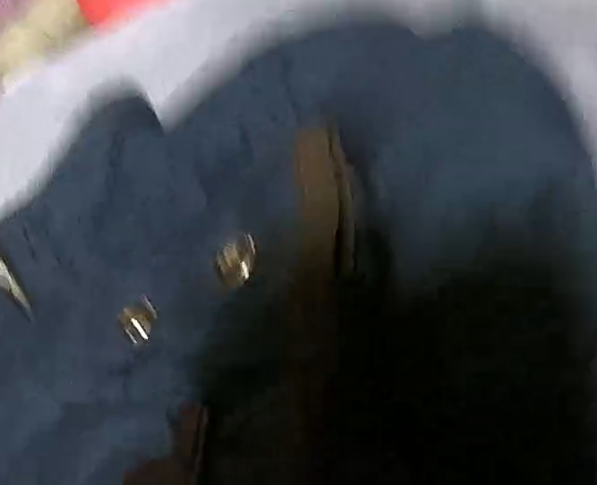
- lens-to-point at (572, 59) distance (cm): 17.9
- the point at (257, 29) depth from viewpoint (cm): 34.4
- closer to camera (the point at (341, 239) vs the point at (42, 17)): point at (341, 239)
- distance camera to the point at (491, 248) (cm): 12.5
